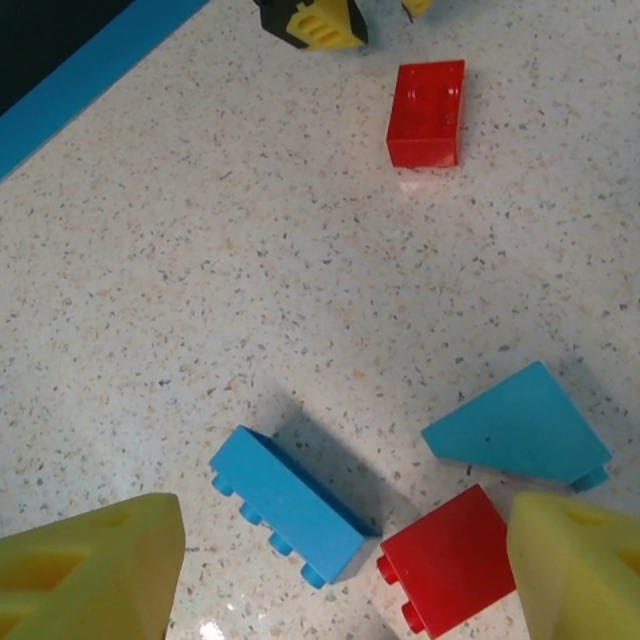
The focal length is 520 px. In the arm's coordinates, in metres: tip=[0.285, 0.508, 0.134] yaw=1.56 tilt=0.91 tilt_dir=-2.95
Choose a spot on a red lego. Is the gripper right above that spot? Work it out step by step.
Red lego: pixel (448, 563)
Where the gripper would land: (409, 538)
Offset right in the picture ≈ 0.011 m
Offset up in the picture ≈ -0.008 m
Picture right, in the arm's axes = (cos(yaw), sin(yaw)) = (cos(1.56), sin(1.56)) = (0.011, 1.000)
Picture up, in the arm's axes = (-sin(yaw), cos(yaw)) = (-1.000, 0.011)
Move = offset right × picture right + offset up × picture up = 0.011 × (0.011, 1.000) + (-0.008) × (-1.000, 0.011) = (0.008, 0.011) m
New position = tip + move = (0.285, 0.508) + (0.008, 0.011) = (0.293, 0.519) m
Length of the move = √(0.008² + 0.011²) = 0.014 m
Lined up (within 0.02 m)? 0.014 < 0.02, so yes
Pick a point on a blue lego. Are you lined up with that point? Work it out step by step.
Blue lego: pixel (312, 526)
Where the gripper would land: (409, 538)
Offset right in the picture ≈ -0.033 m
Offset up in the picture ≈ 0.005 m
Picture right, in the arm's axes = (cos(yaw), sin(yaw)) = (cos(1.56), sin(1.56)) = (0.011, 1.000)
Picture up, in the arm's axes = (-sin(yaw), cos(yaw)) = (-1.000, 0.011)
Move = offset right × picture right + offset up × picture up = -0.033 × (0.011, 1.000) + 0.005 × (-1.000, 0.011) = (-0.005, -0.033) m
New position = tip + move = (0.285, 0.508) + (-0.005, -0.033) = (0.280, 0.475) m
Length of the move = √((-0.005)² + (-0.033)²) = 0.033 m
Lined up (within 0.02 m)? 0.033 ≥ 0.02, so no
